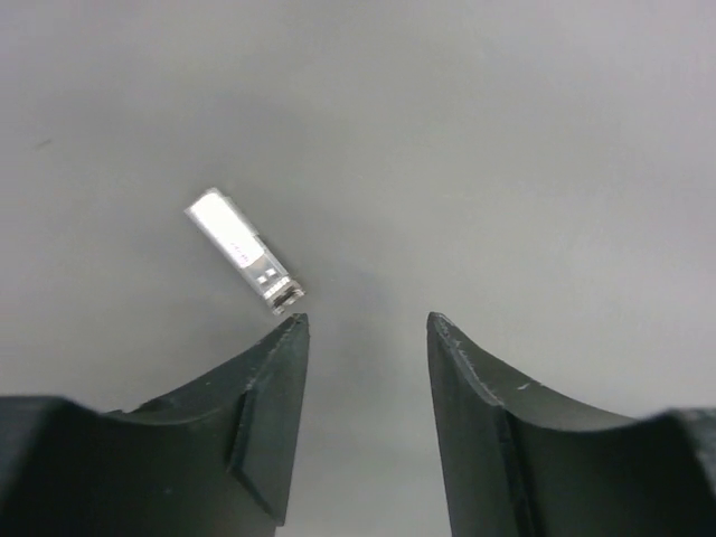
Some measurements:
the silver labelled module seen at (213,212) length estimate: 5.6 centimetres
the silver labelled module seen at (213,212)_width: 1.5 centimetres
